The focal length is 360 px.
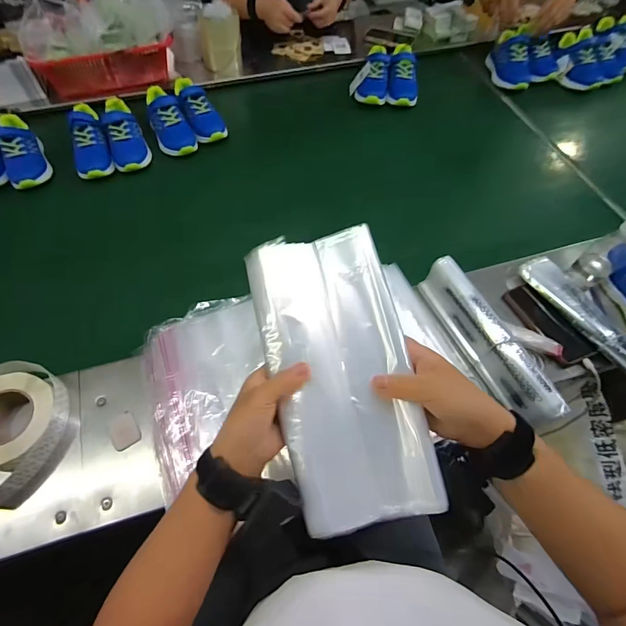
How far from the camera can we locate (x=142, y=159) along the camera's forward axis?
33.05 inches

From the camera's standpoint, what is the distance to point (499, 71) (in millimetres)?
1132

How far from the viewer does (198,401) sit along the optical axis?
46.1 centimetres

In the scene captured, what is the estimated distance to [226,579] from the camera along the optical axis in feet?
1.517

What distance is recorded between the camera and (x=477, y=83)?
1.096 meters

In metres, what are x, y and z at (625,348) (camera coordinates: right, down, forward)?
(0.505, 0.062, 0.616)

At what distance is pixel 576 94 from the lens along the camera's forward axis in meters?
1.150

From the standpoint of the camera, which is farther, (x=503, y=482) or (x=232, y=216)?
(x=232, y=216)

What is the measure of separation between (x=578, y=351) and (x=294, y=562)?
0.576 meters

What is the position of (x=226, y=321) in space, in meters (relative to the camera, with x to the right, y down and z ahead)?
(-0.134, 0.015, 0.542)

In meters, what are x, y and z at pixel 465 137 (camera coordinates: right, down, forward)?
(0.439, -0.505, 1.121)

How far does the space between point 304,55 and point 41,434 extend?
1179 millimetres

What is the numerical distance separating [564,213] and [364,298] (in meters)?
0.815

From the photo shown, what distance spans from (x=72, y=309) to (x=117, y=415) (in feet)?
0.792

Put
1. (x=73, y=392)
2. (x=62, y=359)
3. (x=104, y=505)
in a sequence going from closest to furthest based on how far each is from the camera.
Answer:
1. (x=104, y=505)
2. (x=73, y=392)
3. (x=62, y=359)

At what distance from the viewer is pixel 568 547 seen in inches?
12.12

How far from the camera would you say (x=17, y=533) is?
0.428 m

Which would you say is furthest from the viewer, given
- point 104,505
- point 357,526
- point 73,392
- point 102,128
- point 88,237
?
point 102,128

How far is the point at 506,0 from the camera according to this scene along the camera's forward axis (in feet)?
3.330

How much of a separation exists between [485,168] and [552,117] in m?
0.290

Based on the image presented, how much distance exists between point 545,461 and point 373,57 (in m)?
1.074

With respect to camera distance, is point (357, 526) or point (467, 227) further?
point (467, 227)

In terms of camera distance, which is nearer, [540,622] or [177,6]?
[540,622]
